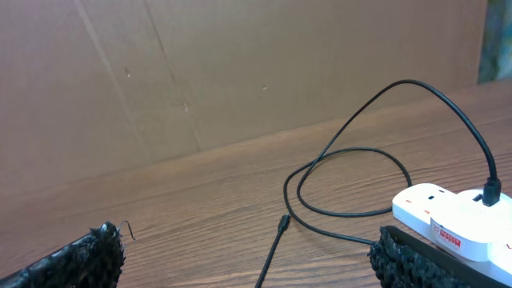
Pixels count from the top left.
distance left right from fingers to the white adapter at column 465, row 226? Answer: Right: 18.3 cm
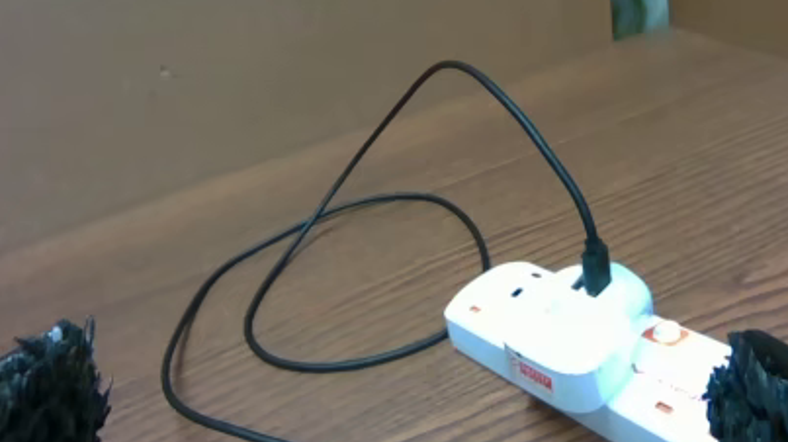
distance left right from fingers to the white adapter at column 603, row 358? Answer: Right: 7.6 cm
